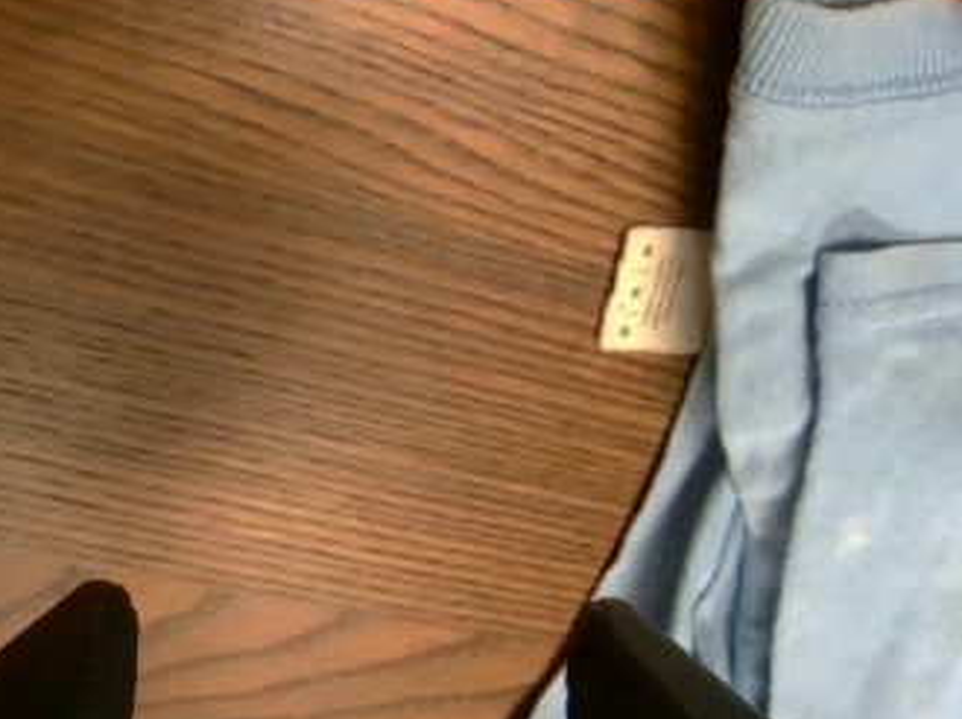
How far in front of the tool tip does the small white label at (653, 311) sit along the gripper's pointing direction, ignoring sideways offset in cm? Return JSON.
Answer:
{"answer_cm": 10}
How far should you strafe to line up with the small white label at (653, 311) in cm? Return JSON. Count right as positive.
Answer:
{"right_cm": 6}
